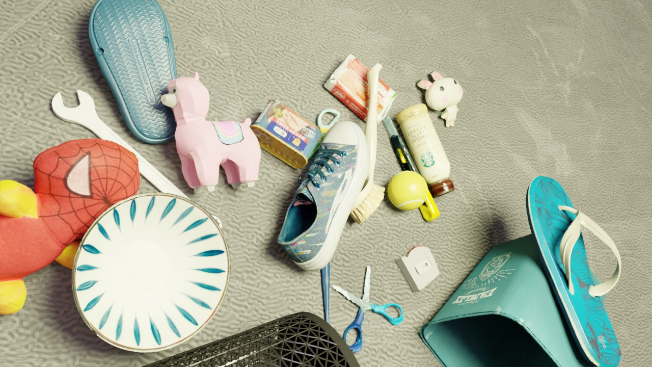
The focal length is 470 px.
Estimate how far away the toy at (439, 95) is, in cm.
88.9
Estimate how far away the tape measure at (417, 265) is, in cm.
75.9
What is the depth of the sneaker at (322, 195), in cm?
67.0
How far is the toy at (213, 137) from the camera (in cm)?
63.0
